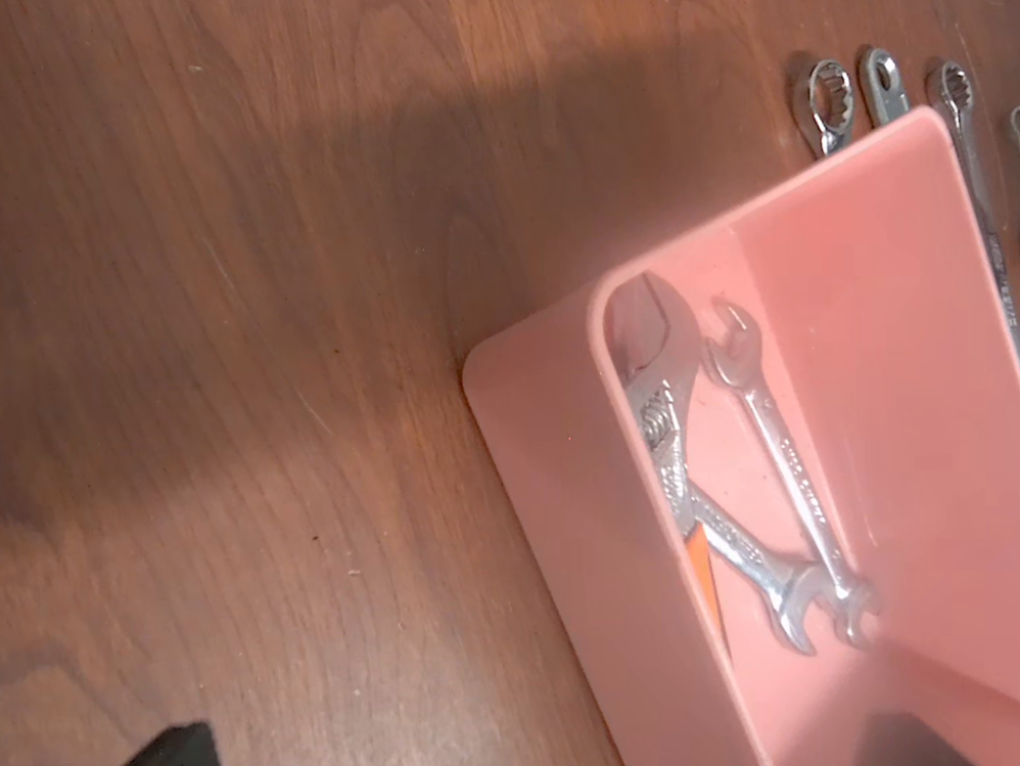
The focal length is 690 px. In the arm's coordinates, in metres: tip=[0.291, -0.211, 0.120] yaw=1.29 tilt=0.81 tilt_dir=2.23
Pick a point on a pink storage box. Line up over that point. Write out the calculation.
Pink storage box: pixel (849, 259)
Going straight down, the gripper lands at: (343, 595)
Gap right in the picture ≈ 0.168 m
Gap up in the picture ≈ 0.099 m
Picture right, in the arm's axes = (cos(yaw), sin(yaw)) = (cos(1.29), sin(1.29)) = (0.277, 0.961)
Picture up, in the arm's axes = (-sin(yaw), cos(yaw)) = (-0.961, 0.277)
Move = gap right × picture right + gap up × picture up = 0.168 × (0.277, 0.961) + 0.099 × (-0.961, 0.277) = (-0.049, 0.189) m
Goal = tip + move = (0.291, -0.211) + (-0.049, 0.189) = (0.242, -0.022) m
Distance to move = √((-0.049)² + 0.189²) = 0.195 m
Lined up already (within 0.02 m)? 0.195 ≥ 0.02, so no
